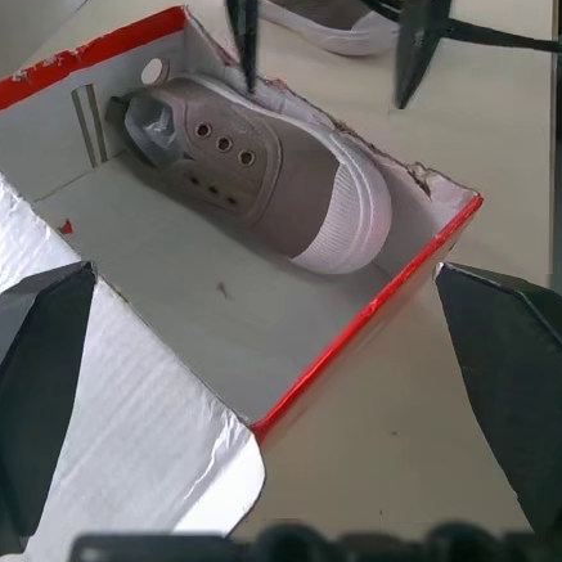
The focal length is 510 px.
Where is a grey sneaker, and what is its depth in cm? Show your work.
Position in the image: (271, 175)
Endpoints: (126, 97), (384, 236)
Apparent size = √((384 - 126)² + (236 - 97)²) = 293 px
Real size ≈ 15.4 cm
Distance from the camera = focal length · real size / apparent size = 510 · 15.4 / 293 = 26.8 cm
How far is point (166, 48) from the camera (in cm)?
29.1
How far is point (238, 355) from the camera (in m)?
0.252
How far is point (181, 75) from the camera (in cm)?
29.5
